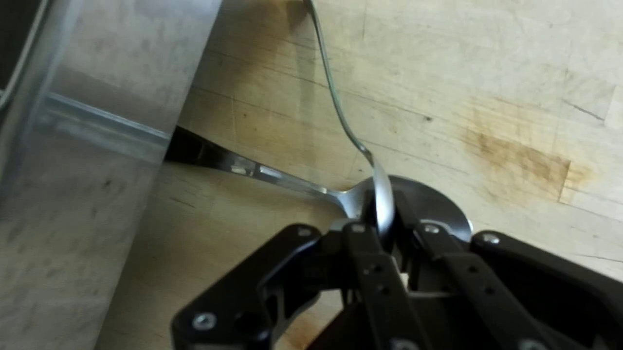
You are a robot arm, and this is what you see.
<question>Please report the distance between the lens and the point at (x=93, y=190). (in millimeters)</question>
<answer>116 mm.</answer>
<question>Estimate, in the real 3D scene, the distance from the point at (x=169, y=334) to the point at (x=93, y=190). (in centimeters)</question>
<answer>6.3 cm.</answer>
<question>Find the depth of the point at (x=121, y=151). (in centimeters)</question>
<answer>12.3 cm.</answer>
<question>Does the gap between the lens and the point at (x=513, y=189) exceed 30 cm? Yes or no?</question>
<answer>No.</answer>
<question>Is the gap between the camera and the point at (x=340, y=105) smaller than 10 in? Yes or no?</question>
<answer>Yes.</answer>
